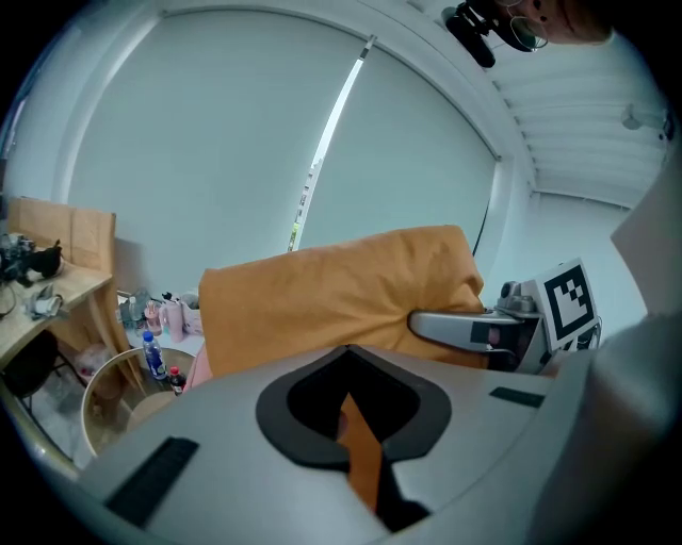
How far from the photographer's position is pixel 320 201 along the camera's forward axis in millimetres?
777

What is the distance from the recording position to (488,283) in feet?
4.22

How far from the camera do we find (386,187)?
0.87 m

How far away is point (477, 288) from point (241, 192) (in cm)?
93.1

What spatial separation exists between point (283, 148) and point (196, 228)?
23.60 inches

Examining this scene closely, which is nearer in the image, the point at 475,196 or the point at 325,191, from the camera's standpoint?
the point at 325,191

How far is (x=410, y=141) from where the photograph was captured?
0.82 m

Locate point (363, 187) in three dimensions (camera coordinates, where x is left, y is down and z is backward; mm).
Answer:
(-117, -457, -830)

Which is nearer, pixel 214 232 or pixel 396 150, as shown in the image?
pixel 214 232

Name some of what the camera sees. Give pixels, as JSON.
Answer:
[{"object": "pillow", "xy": [330, 294]}]

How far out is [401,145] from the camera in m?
0.81

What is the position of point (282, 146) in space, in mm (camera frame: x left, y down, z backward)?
(301, -626, -666)

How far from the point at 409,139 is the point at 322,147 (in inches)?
22.54

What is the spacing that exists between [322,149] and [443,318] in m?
0.93

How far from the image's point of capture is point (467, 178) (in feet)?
3.53

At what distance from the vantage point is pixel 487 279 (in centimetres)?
129.2

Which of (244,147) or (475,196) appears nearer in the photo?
(244,147)

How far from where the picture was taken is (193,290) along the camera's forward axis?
67.6cm
